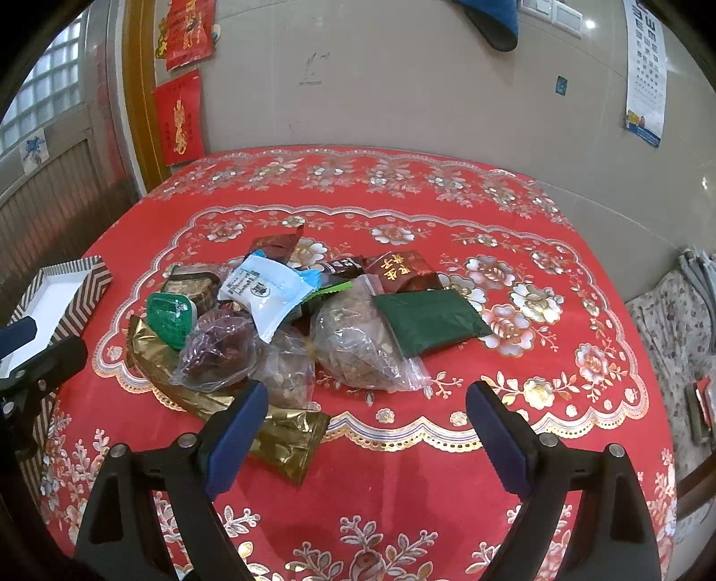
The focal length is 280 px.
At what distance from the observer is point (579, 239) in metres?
0.344

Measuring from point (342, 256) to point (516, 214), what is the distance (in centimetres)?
29.4

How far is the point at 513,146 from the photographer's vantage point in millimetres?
488

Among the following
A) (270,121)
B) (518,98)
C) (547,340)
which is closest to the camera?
(547,340)

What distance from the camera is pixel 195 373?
0.418 feet

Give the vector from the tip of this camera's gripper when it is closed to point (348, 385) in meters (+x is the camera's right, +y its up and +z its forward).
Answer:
(-0.011, -0.012, 0.037)

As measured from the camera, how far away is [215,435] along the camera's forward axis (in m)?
0.070

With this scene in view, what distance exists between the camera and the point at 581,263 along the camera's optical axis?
0.296 m

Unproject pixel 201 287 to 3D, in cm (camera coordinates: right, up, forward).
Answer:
(-13.6, 1.7, 19.9)

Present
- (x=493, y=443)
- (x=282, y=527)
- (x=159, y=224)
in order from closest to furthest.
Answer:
(x=493, y=443)
(x=282, y=527)
(x=159, y=224)

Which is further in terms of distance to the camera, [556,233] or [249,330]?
[556,233]

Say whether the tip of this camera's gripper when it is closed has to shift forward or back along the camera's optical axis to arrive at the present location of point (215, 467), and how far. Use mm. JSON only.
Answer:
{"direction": "back", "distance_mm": 68}

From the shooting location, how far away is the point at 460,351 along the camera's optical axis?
202mm

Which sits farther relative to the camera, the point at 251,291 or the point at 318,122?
the point at 318,122

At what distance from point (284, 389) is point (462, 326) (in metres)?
0.135

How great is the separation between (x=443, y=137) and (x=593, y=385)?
0.557m

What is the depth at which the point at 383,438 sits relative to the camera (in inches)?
6.16

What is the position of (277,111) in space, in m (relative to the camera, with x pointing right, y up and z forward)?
(-0.201, 0.448, 0.491)

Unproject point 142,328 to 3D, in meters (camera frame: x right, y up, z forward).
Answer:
(-0.174, -0.016, 0.163)

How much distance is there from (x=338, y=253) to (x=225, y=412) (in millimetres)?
212

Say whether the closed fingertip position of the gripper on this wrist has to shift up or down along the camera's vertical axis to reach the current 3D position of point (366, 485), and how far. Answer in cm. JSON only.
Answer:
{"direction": "down", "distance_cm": 6.7}

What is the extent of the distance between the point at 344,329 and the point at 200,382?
91mm

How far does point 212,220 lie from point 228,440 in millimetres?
331

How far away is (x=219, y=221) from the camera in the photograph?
31.2 cm

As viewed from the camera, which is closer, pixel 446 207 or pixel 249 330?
pixel 249 330

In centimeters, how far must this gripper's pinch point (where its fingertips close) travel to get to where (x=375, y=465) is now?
6.0

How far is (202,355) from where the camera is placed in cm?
13.0
